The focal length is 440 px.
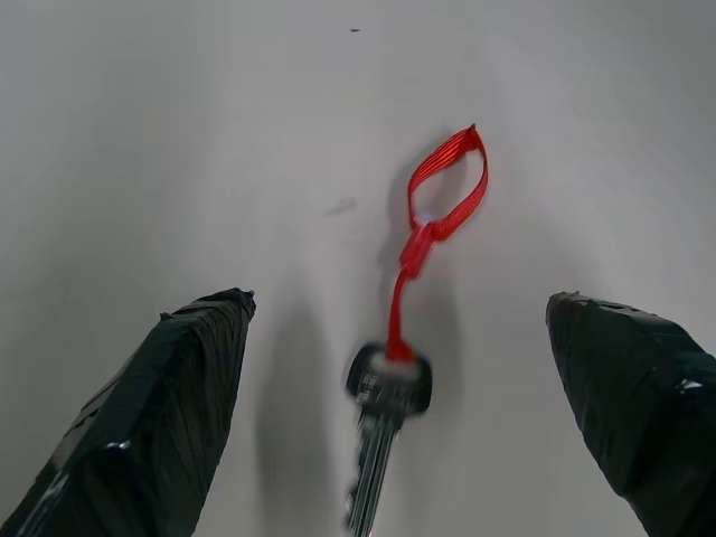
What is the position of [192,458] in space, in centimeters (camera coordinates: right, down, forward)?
(-2.5, 3.0, 6.8)

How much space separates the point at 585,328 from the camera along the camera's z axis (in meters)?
0.084

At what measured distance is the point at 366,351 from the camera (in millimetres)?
135

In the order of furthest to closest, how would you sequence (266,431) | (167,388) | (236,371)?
(266,431), (236,371), (167,388)

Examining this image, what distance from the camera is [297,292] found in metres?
0.146

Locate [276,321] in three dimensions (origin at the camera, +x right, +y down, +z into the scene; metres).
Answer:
(-0.024, 0.017, 0.141)

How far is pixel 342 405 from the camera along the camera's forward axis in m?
0.131

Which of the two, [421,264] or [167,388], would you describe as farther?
[421,264]

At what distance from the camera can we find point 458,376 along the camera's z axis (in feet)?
0.435

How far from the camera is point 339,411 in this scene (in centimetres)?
13.0

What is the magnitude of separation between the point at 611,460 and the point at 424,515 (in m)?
0.058

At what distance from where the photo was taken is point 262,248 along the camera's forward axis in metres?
0.154

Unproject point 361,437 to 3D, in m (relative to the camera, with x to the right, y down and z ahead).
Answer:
(0.003, 0.048, 0.125)

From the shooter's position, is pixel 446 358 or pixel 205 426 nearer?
pixel 205 426

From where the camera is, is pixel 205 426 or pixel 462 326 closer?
pixel 205 426

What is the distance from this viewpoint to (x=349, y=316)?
143mm

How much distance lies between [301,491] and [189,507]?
0.191ft

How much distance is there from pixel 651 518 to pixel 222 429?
0.072m

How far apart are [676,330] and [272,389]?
0.102m

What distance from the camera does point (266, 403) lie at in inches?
5.13

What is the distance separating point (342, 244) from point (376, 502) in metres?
0.082

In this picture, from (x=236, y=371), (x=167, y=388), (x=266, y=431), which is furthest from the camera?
(x=266, y=431)

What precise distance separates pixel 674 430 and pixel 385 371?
0.079 meters
